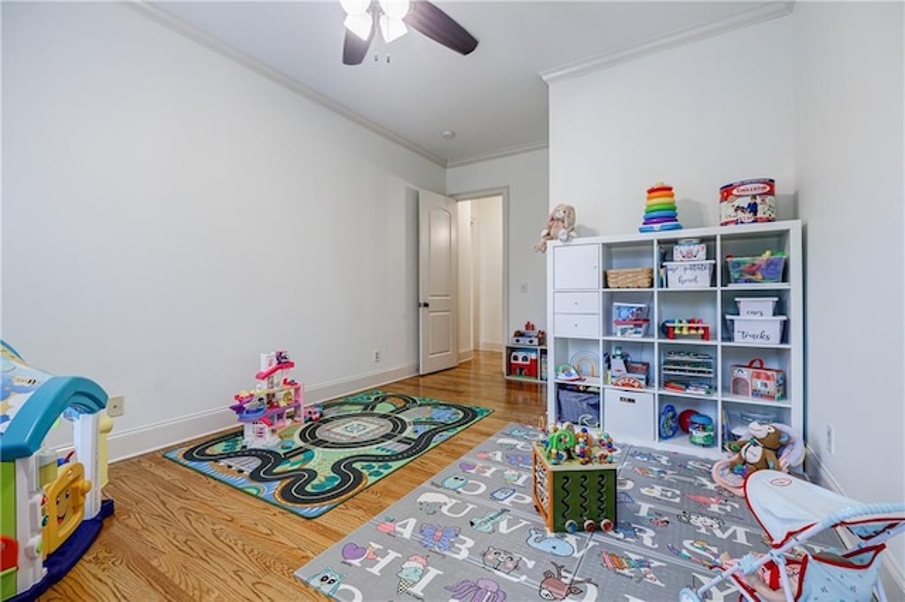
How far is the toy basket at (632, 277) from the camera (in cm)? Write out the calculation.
Edges: (605, 278), (653, 277)
Actual span ≈ 31.1 cm
Span in pixels = sqrt((653 - 605)^2 + (278 - 277)^2) = 48 px
Focal length ≈ 380 px
Distance = focal length * actual span / span in pixels = 380 * 31.1 / 48 = 246.2 cm
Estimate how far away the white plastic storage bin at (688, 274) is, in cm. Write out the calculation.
Edges: (663, 274), (713, 273)
Actual span ≈ 30.1 cm
Span in pixels = sqrt((713 - 663)^2 + (274 - 273)^2) = 50 px
Distance = focal length * actual span / span in pixels = 380 * 30.1 / 50 = 228.8 cm
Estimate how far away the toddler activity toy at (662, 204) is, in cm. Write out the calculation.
Edges: (660, 183), (660, 231)
Actual span ≈ 30.2 cm
Span in pixels = 231 - 183 = 48 px
Distance = focal length * actual span / span in pixels = 380 * 30.2 / 48 = 239.1 cm
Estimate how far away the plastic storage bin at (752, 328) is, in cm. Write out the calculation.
Edges: (726, 320), (785, 321)
Actual span ≈ 33.1 cm
Span in pixels = sqrt((785 - 726)^2 + (321 - 320)^2) = 59 px
Distance = focal length * actual span / span in pixels = 380 * 33.1 / 59 = 213.2 cm
